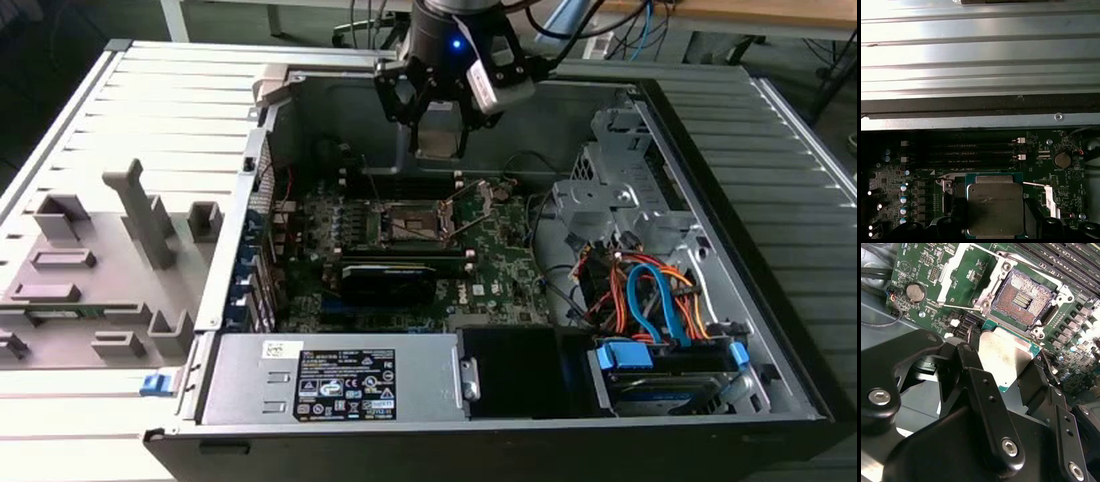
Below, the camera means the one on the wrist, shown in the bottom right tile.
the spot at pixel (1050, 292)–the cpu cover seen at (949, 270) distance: 4.5 inches
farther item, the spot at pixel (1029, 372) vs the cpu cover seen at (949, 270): the cpu cover seen at (949, 270)
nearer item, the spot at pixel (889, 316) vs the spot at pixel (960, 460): the spot at pixel (960, 460)
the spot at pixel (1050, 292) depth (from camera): 8.6 inches
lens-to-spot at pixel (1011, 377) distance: 5.9 inches
